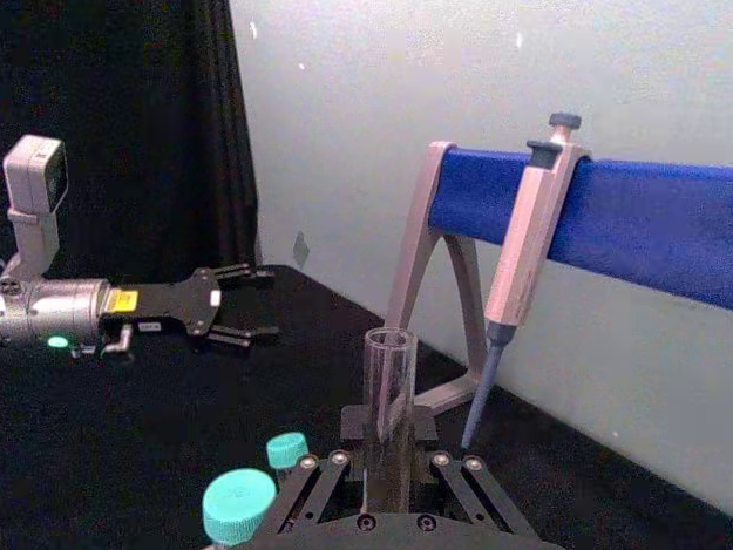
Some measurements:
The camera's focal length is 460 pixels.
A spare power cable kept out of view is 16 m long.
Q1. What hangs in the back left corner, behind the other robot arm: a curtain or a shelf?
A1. Curtain

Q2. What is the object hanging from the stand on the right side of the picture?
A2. A pipette

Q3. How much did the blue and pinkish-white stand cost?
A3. Can't tell from the photo

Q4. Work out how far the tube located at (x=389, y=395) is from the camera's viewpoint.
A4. The depth of the tube located at (x=389, y=395) is 0.141 m.

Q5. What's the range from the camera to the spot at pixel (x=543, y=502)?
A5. Measured from the camera, the spot at pixel (x=543, y=502) is 0.369 m away.

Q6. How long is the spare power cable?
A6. 16 m

